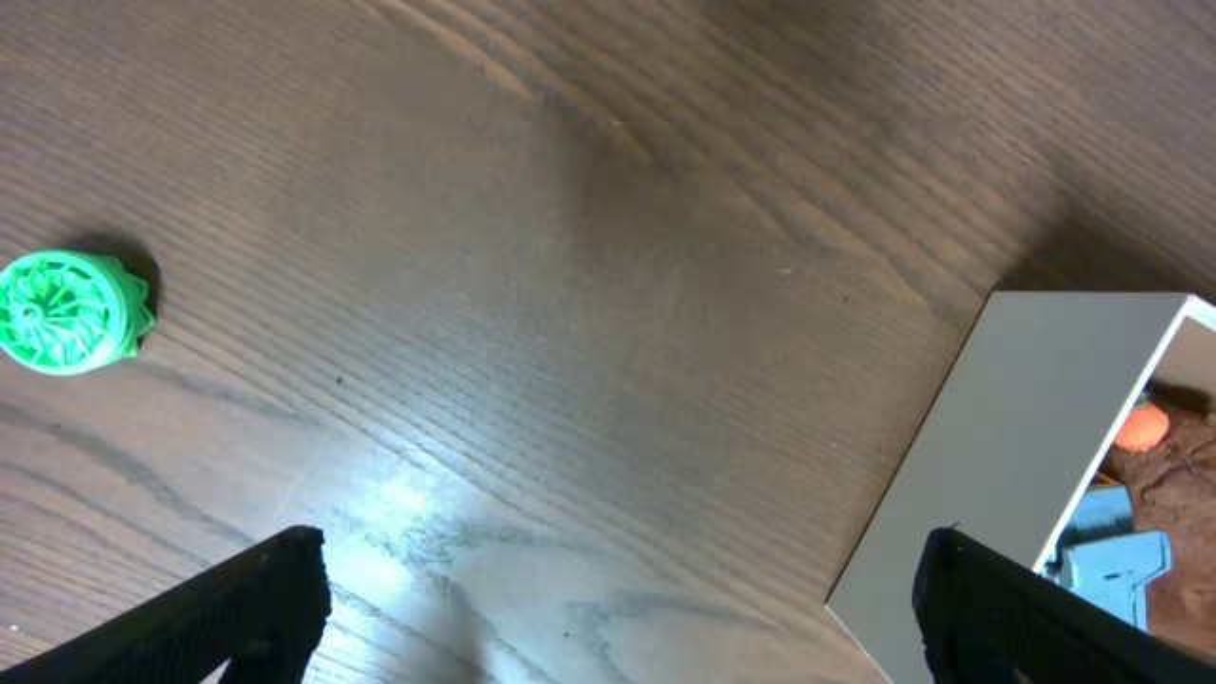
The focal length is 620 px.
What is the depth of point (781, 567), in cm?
31.9
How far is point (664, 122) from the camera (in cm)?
29.3
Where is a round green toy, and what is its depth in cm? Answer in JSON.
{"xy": [78, 320], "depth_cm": 25.2}
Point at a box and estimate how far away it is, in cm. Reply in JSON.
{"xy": [1066, 350], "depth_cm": 25.3}
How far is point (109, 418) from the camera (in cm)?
28.2
